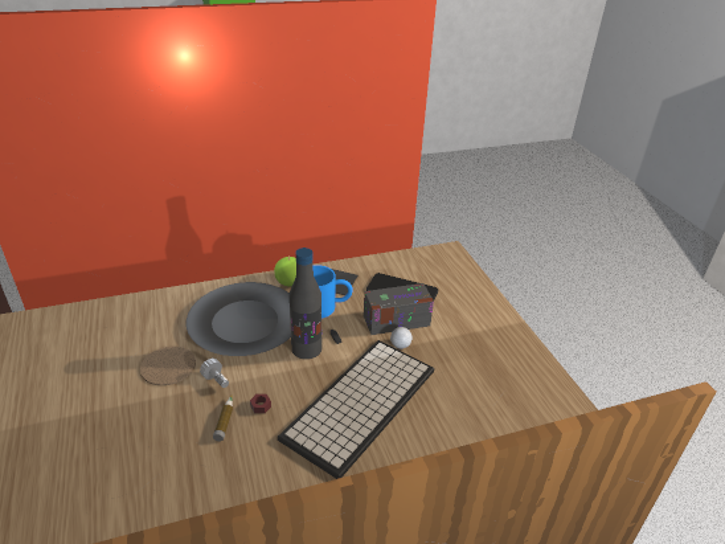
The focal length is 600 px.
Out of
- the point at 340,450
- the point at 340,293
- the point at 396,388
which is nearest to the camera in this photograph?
the point at 340,450

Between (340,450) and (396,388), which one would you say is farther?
(396,388)

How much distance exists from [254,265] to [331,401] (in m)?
0.758

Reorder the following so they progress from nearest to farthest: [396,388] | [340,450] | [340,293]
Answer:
[340,450] → [396,388] → [340,293]

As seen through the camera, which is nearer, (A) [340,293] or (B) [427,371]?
(B) [427,371]

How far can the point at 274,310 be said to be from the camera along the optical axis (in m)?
1.283

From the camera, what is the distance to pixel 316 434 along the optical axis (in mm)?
1005

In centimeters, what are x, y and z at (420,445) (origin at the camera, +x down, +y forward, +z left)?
(29.3, 101.6, -9.7)

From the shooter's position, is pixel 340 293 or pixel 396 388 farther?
pixel 340 293

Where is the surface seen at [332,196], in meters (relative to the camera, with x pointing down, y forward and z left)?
(-0.211, 1.689, 0.083)

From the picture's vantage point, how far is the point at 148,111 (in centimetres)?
139.9

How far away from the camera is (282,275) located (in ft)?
4.334

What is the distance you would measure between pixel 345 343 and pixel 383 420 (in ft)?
0.715

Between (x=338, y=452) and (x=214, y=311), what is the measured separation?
0.449m

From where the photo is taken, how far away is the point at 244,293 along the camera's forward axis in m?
1.317

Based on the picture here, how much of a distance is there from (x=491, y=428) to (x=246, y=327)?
0.523 meters

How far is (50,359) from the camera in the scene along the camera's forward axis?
1.149m

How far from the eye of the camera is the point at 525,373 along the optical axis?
1.161m

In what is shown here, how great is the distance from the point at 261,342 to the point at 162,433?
0.859 ft

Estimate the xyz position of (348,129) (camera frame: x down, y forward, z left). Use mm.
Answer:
(-375, 1587, 36)

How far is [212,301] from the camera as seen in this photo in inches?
50.73

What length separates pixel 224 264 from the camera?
1.702 meters

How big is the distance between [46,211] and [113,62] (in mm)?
403
